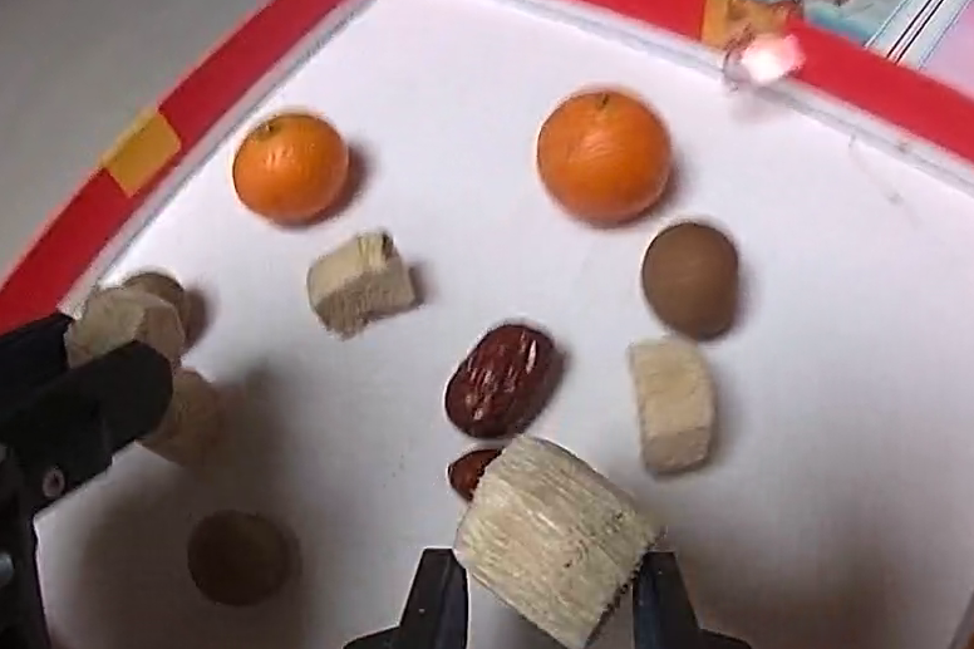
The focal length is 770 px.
When handing tools across in bottom-to-top image order, which of the orange fruit at (603, 144) or the small beige cube at (546, 530) passes over last?
=> the orange fruit
Assuming identical actual sizes, which would cover fewer pixels: the orange fruit at (603, 144) or the small beige cube at (546, 530)?
=> the orange fruit
